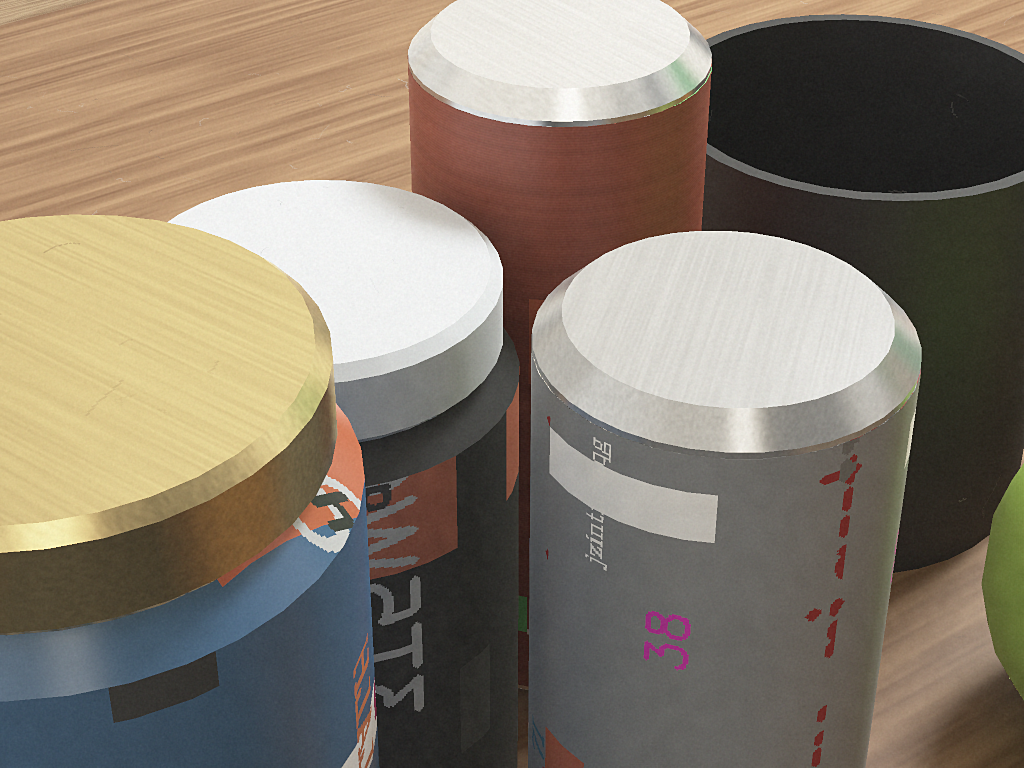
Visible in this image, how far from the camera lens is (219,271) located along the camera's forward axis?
25.2cm

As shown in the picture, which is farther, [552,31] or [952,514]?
[952,514]

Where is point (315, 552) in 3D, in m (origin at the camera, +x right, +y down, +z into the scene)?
(-0.023, 0.020, 0.235)

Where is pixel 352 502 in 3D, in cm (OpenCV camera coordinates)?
(-1.9, 1.4, 24.4)

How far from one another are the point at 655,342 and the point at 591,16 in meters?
0.105

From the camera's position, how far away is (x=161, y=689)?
22.1 centimetres

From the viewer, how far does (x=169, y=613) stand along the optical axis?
22.2cm

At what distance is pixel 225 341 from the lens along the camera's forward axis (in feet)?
0.783

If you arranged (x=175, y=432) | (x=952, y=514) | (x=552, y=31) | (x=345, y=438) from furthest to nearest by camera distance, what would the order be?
(x=952, y=514) → (x=552, y=31) → (x=345, y=438) → (x=175, y=432)

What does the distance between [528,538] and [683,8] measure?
349mm

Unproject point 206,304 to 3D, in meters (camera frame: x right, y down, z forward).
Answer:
(-0.037, -0.010, 0.245)

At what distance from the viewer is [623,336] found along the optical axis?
0.874 feet

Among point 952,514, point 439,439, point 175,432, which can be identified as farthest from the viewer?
point 952,514

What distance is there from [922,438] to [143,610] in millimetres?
232

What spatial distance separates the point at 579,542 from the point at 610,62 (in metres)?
0.100

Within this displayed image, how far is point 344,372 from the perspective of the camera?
29.7 centimetres

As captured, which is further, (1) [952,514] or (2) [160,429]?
(1) [952,514]

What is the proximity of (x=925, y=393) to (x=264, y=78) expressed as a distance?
0.298m

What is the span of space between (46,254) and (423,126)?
102mm

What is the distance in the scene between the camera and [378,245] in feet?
1.068

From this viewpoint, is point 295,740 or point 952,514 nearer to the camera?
point 295,740

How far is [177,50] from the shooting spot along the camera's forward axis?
2.148 feet

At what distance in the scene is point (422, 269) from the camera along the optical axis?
1.047 ft
